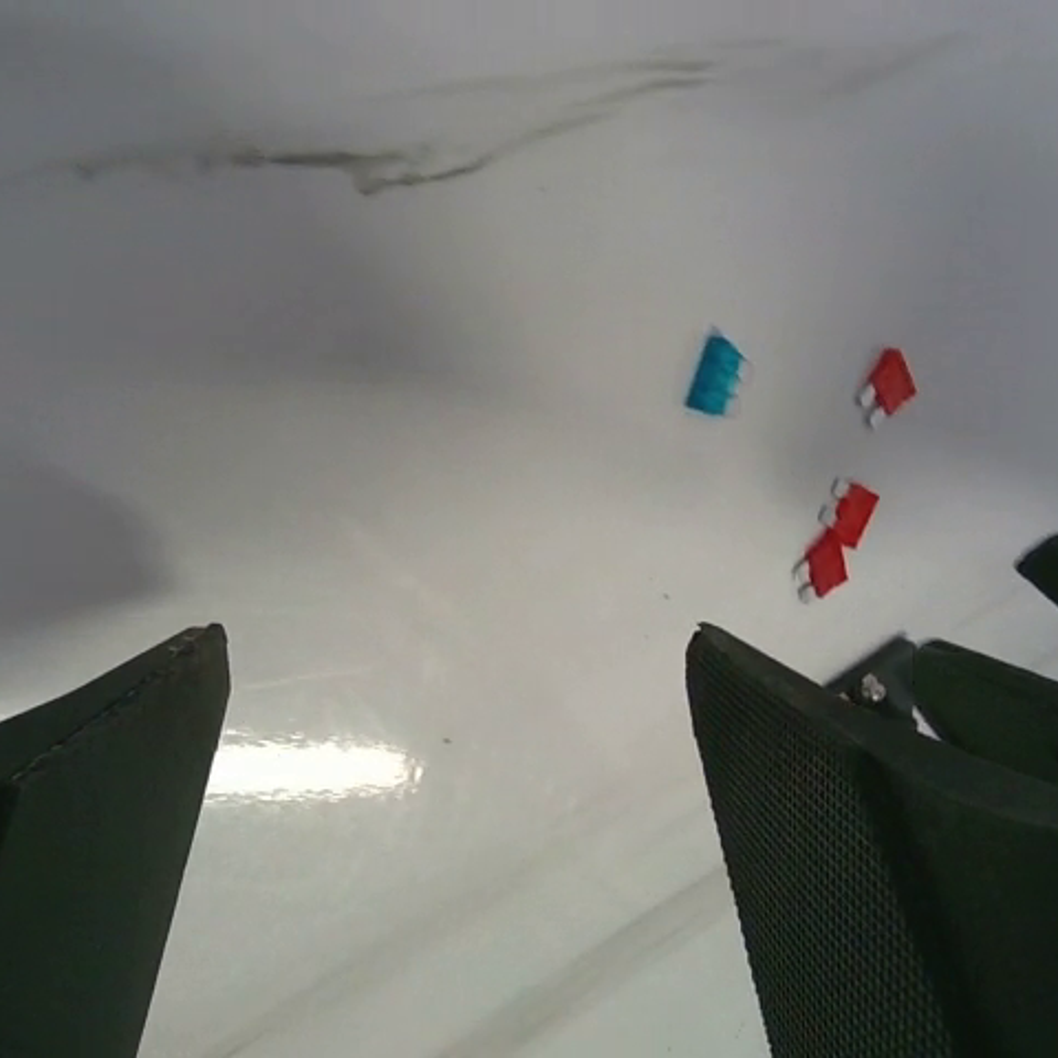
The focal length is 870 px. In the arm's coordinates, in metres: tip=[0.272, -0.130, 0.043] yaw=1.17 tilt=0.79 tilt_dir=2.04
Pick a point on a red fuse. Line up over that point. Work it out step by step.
Red fuse: pixel (889, 386)
Where the gripper would land: (330, 576)
Offset right in the image: about 0.188 m
Offset up in the image: about 0.025 m
Image right, in the arm's axes = (cos(yaw), sin(yaw)) = (cos(1.17), sin(1.17)) = (0.390, 0.921)
Image up, in the arm's axes = (-sin(yaw), cos(yaw)) = (-0.921, 0.390)
Move = offset right * image right + offset up * image up = 0.188 * (0.390, 0.921) + 0.025 * (-0.921, 0.390) = (0.050, 0.183) m
Goal = tip + move = (0.272, -0.130) + (0.050, 0.183) = (0.322, 0.053) m
Length of the move = sqrt(0.050^2 + 0.183^2) = 0.190 m
Lined up before the move (within 0.02 m)? 0.190 >= 0.02, so no
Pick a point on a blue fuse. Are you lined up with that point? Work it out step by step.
Blue fuse: pixel (724, 369)
Where the gripper would land: (330, 576)
Offset right in the image: about 0.113 m
Offset up in the image: about 0.035 m
Image right, in the arm's axes = (cos(yaw), sin(yaw)) = (cos(1.17), sin(1.17)) = (0.390, 0.921)
Image up, in the arm's axes = (-sin(yaw), cos(yaw)) = (-0.921, 0.390)
Move = offset right * image right + offset up * image up = 0.113 * (0.390, 0.921) + 0.035 * (-0.921, 0.390) = (0.012, 0.118) m
Goal = tip + move = (0.272, -0.130) + (0.012, 0.118) = (0.284, -0.012) m
Length of the move = sqrt(0.012^2 + 0.118^2) = 0.119 m
Lined up (within 0.02 m)? 0.119 >= 0.02, so no
